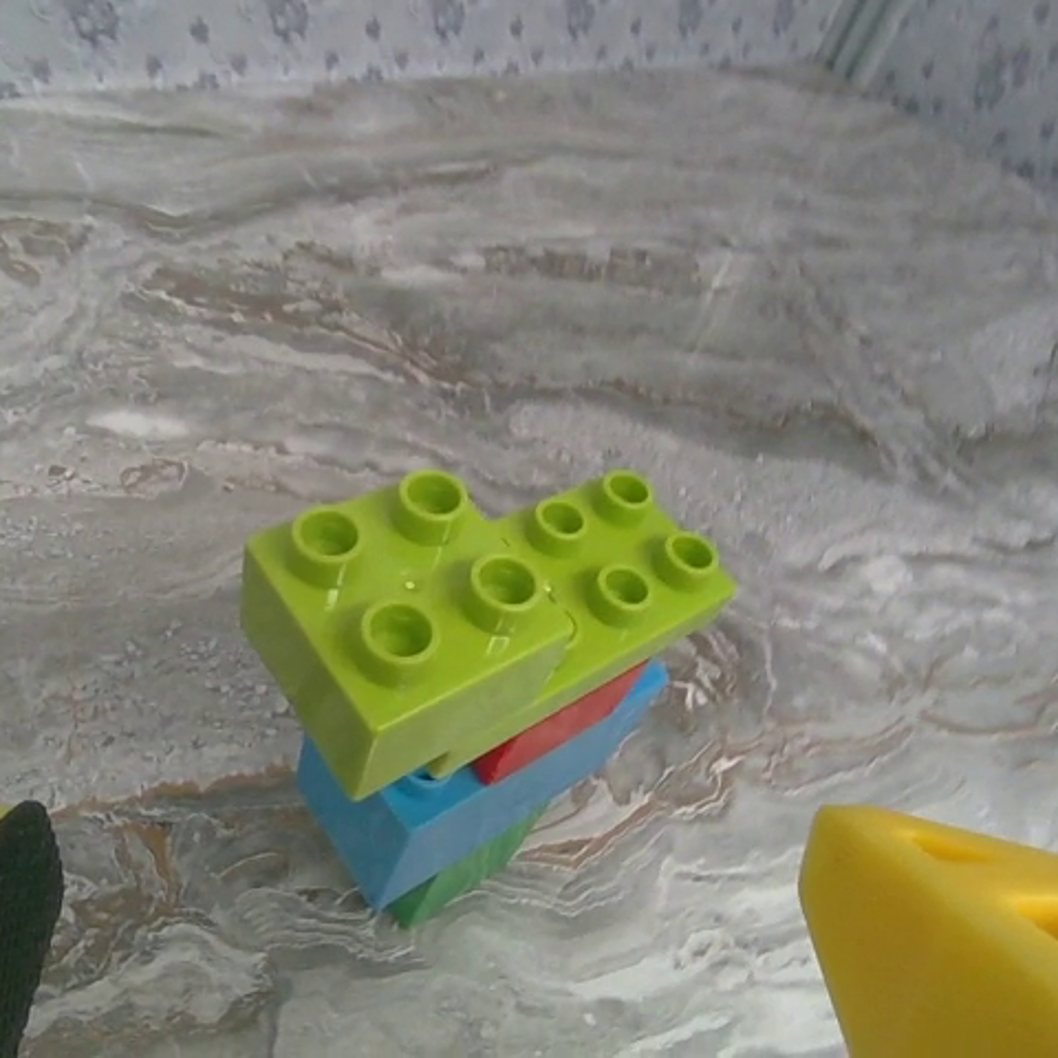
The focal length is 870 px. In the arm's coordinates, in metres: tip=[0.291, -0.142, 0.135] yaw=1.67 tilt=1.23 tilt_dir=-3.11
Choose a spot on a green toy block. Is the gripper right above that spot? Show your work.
Green toy block: pixel (472, 662)
Where the gripper would land: below the picture
Gap right in the picture ≈ 0.004 m
Gap up in the picture ≈ 0.022 m
Picture right, in the arm's axes = (cos(yaw), sin(yaw)) = (cos(1.67), sin(1.67)) = (-0.099, 0.995)
Picture up, in the arm's axes = (-sin(yaw), cos(yaw)) = (-0.995, -0.099)
Move = gap right * picture right + gap up * picture up = 0.004 * (-0.099, 0.995) + 0.022 * (-0.995, -0.099) = (-0.022, 0.002) m
Goal = tip + move = (0.291, -0.142) + (-0.022, 0.002) = (0.269, -0.140) m
Distance to move = sqrt((-0.022)^2 + 0.002^2) = 0.022 m
Lined up (within 0.02 m)? 0.022 >= 0.02, so no
